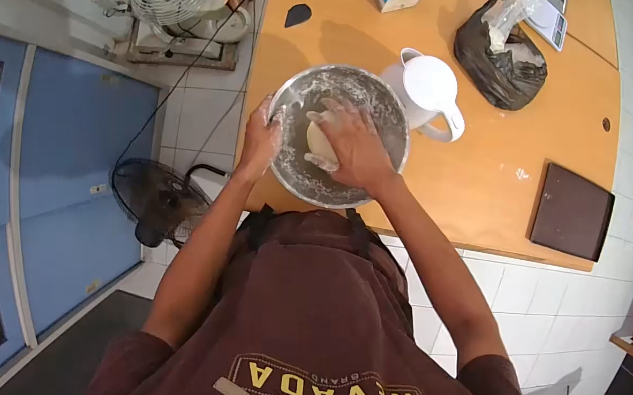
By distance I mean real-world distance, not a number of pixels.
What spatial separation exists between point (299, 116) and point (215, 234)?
27.8 centimetres

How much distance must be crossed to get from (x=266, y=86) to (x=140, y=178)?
0.784 meters

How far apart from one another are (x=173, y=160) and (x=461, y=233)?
126.2 centimetres

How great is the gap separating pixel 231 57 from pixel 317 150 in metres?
0.986

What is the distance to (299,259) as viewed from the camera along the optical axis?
39.9cm

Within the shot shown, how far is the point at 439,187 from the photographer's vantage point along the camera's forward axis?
787mm

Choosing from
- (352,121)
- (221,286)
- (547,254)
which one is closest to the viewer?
(221,286)

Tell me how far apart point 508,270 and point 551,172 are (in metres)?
0.979

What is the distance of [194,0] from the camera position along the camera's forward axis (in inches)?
37.46

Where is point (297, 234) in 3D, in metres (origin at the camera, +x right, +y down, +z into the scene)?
(-0.030, 0.058, 0.513)

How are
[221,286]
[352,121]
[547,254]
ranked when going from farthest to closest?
[547,254] → [352,121] → [221,286]

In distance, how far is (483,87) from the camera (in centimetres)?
72.5

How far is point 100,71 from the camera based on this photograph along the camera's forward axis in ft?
2.855

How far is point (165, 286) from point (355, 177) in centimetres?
31.8

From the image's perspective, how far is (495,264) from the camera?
1611 millimetres

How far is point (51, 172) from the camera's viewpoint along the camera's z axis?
26.68 inches

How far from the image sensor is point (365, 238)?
54.9 centimetres

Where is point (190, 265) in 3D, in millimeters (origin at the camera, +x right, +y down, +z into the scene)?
(-165, 88, 403)

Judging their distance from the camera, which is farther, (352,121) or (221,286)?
(352,121)

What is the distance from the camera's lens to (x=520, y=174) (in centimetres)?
78.3

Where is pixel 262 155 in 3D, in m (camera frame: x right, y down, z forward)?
(-0.080, -0.063, 0.486)

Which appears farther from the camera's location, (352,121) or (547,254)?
(547,254)
